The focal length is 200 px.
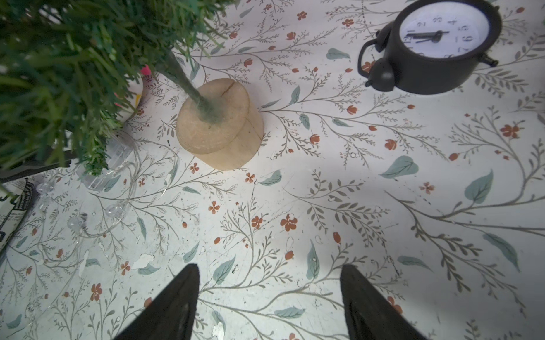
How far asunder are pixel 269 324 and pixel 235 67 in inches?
12.34

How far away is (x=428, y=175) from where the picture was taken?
18.7 centimetres

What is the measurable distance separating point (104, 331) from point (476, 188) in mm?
405

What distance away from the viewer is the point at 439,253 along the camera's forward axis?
0.167 m

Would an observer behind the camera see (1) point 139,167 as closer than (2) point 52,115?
No

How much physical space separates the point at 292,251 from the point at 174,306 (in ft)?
0.459

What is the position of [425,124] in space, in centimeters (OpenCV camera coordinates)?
(15.7, -4.4, 20.2)

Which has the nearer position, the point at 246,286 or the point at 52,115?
the point at 52,115

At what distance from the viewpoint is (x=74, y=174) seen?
33.0 centimetres

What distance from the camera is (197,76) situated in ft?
1.065

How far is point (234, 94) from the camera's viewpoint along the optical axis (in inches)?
8.65

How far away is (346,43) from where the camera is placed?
0.262 metres

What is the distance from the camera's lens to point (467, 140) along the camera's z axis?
0.188m

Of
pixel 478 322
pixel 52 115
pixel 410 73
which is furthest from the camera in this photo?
pixel 410 73

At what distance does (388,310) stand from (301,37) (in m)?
0.317

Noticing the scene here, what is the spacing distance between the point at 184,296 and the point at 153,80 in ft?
1.280

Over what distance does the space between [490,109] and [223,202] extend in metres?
0.289

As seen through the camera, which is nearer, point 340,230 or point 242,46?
point 340,230

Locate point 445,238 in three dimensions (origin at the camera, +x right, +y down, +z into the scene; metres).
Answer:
(0.146, 0.054, 0.169)

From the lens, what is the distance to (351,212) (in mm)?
195

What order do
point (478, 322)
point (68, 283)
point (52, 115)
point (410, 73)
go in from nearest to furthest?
1. point (52, 115)
2. point (478, 322)
3. point (410, 73)
4. point (68, 283)

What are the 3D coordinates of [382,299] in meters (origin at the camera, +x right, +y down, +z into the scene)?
(0.040, 0.044, 0.073)

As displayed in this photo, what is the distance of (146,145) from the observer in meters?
0.304
